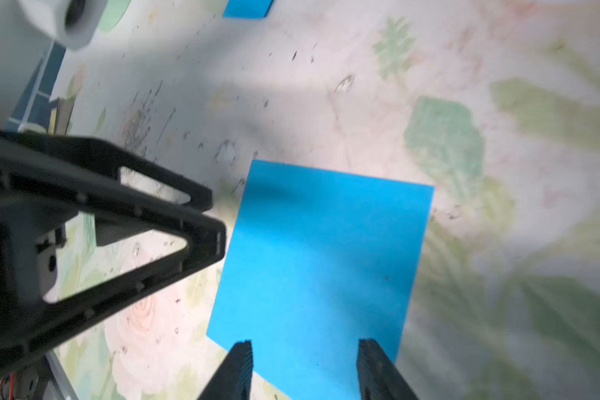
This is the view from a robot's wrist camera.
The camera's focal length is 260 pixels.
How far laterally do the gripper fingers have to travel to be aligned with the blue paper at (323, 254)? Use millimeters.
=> Right 13 mm.
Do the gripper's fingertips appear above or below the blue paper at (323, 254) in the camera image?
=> Below.
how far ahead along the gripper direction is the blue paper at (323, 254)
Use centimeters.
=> Approx. 5.5 cm.
